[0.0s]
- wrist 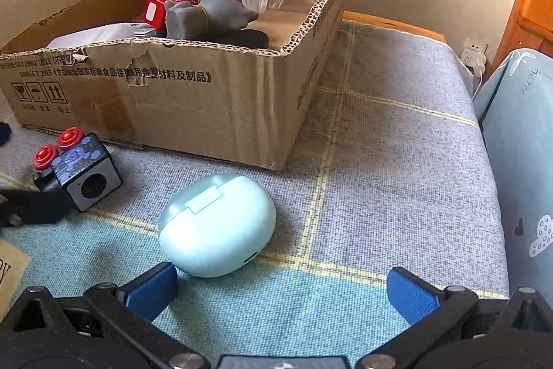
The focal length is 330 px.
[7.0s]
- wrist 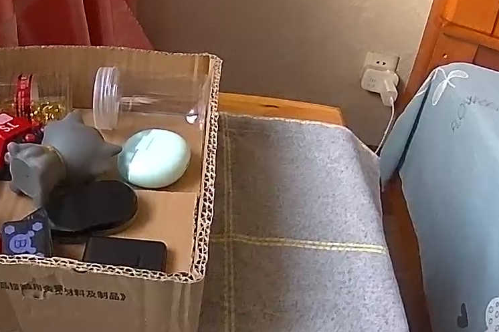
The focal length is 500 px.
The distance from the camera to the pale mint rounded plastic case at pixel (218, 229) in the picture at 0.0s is 14 cm.
